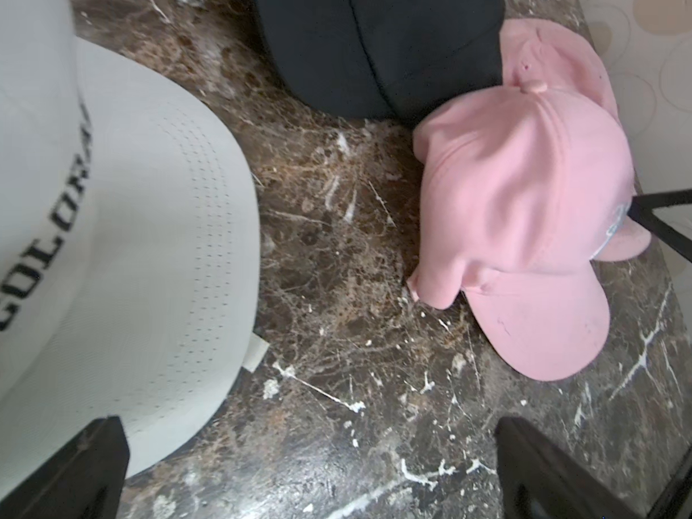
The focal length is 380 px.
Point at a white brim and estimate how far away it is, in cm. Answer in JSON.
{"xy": [140, 358], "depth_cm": 15.4}
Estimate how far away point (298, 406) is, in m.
0.198
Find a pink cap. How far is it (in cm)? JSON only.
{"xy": [522, 152], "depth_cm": 21.5}
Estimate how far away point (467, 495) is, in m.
0.245
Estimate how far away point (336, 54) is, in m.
0.238
